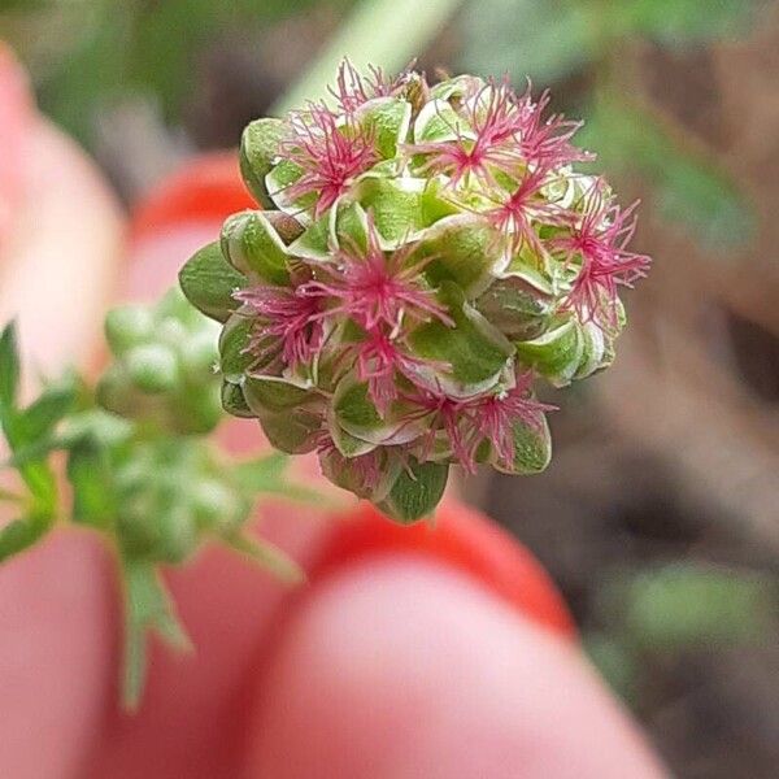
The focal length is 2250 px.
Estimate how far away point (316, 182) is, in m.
0.063
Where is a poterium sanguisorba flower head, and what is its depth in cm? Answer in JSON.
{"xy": [416, 281], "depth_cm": 6.1}
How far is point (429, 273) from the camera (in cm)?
6.2
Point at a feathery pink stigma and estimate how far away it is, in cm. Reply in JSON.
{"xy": [377, 286], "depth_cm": 6.1}
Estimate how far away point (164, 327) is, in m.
0.074
